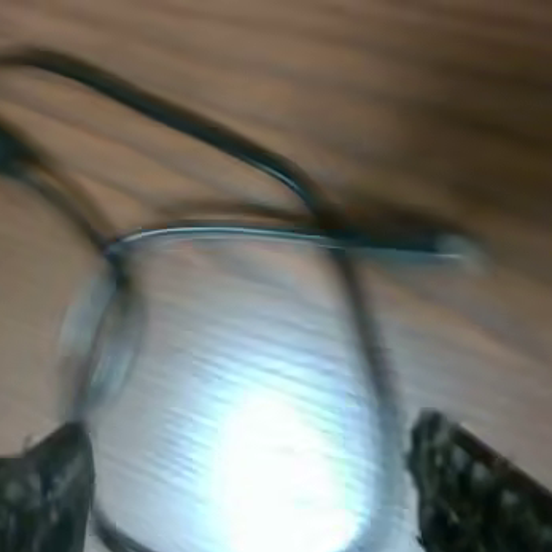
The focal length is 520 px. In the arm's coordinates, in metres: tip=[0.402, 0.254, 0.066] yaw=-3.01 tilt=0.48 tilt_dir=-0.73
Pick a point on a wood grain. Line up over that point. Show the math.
Wood grain: pixel (535, 118)
Going straight down, the gripper lands at: (313, 379)
Gap right in the image ≈ 0.059 m
Gap up in the image ≈ 0.075 m
Image right, in the arm's axes = (cos(yaw), sin(yaw)) = (cos(-3.01), sin(-3.01)) = (-0.991, -0.131)
Image up, in the arm's axes = (-sin(yaw), cos(yaw)) = (0.131, -0.991)
Move = gap right * image right + gap up * image up = 0.059 * (-0.991, -0.131) + 0.075 * (0.131, -0.991) = (-0.049, -0.082) m
Goal = tip + move = (0.402, 0.254) + (-0.049, -0.082) = (0.353, 0.172) m
Length of the move = sqrt((-0.049)^2 + (-0.082)^2) = 0.096 m
Lined up to begin with (within 0.02 m)? 0.096 >= 0.02, so no
